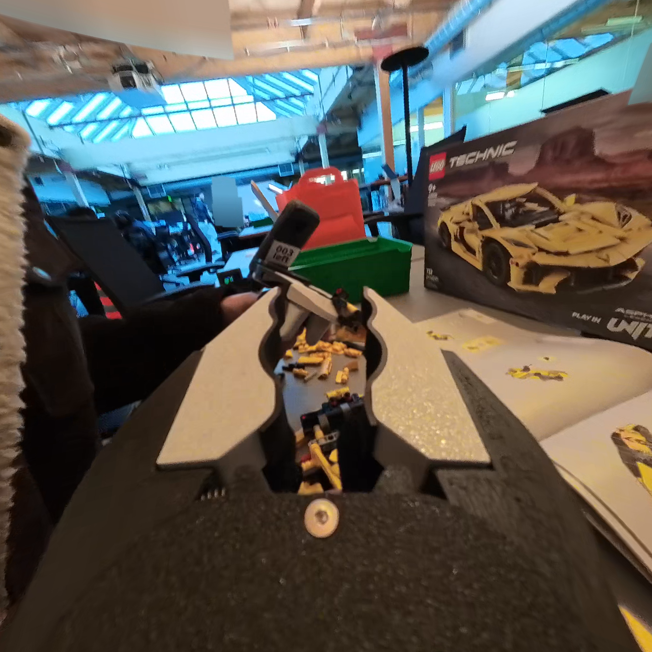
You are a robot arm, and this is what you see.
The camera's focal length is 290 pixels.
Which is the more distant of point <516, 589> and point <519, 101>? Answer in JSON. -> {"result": "point <519, 101>"}
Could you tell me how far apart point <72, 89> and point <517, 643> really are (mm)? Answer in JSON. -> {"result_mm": 5939}
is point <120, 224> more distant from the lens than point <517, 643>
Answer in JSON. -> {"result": true}
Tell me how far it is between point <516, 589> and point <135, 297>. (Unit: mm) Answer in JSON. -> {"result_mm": 1311}
